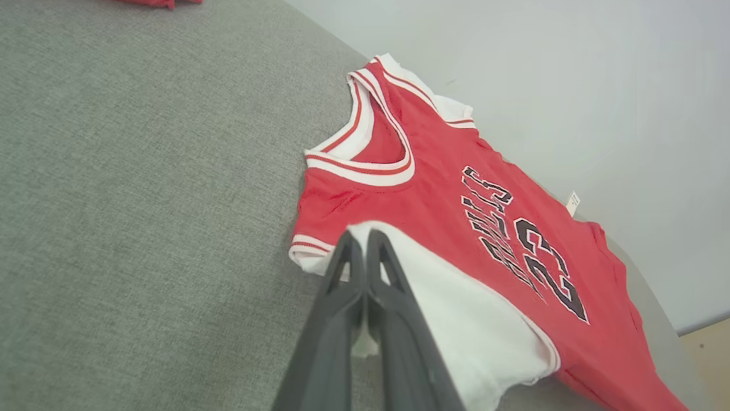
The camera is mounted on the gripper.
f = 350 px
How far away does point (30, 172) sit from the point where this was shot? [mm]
135 mm.
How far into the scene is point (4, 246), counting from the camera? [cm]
Looks like 11.9 cm.
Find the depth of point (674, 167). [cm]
I'd say 77.2 cm.
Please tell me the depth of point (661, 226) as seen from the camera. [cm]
The camera is 89.3 cm from point (661, 226).
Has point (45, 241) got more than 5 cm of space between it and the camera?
yes
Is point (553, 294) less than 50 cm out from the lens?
yes
